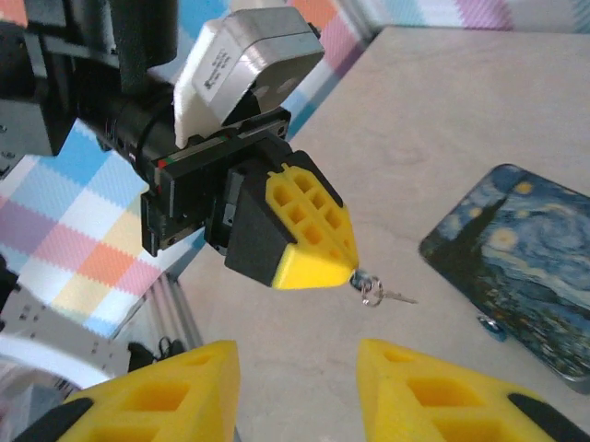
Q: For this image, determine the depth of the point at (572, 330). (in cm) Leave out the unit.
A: 26.5
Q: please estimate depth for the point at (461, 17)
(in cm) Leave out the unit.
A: 60.1
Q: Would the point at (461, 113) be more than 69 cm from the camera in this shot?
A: no
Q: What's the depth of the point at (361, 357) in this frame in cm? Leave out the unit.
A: 8.6
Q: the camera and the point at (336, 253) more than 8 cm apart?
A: yes
